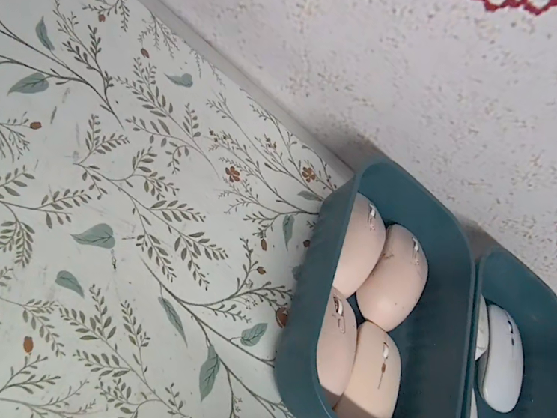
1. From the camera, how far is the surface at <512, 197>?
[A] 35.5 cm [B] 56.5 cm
B
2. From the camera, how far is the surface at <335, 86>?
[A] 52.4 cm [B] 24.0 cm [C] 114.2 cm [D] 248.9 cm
A
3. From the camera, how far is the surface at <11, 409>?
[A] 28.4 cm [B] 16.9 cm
A
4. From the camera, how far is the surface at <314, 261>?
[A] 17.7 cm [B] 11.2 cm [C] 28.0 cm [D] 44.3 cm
D
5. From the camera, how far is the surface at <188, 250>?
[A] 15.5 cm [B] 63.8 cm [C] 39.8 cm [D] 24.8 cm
C
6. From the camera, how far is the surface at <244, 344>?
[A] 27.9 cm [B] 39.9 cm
B
